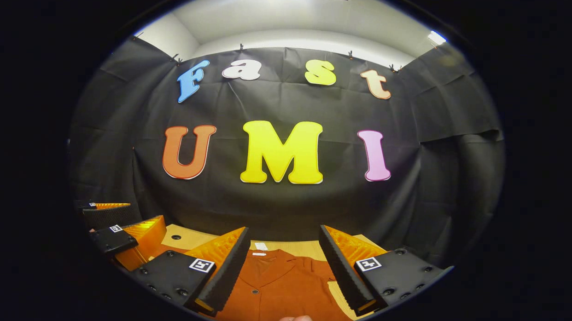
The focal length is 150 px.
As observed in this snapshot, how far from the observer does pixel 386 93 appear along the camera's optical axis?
29.82 inches

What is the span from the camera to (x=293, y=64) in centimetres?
72.6

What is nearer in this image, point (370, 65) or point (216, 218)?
point (216, 218)

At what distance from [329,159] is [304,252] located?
49.9 cm

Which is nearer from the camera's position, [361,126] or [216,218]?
[216,218]

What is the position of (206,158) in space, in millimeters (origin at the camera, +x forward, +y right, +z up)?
(624, -374, 13)

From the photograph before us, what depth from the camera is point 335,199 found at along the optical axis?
644mm

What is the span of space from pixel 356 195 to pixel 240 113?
72.4 centimetres

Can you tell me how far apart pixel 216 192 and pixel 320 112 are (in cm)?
66.8

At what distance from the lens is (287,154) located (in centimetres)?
65.0

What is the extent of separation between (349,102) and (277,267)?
967 millimetres

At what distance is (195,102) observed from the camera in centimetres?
63.3

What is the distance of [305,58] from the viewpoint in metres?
0.741

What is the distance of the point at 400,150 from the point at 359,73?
652 mm

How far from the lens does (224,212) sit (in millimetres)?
618

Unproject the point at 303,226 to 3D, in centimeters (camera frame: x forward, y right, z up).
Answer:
(64.5, 8.4, -35.9)

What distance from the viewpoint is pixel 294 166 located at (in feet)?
2.115

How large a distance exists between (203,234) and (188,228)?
0.403ft

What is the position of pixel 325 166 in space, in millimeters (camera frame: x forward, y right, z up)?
(655, 181, -29)

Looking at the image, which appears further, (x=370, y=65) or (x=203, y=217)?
(x=370, y=65)

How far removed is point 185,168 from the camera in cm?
60.4
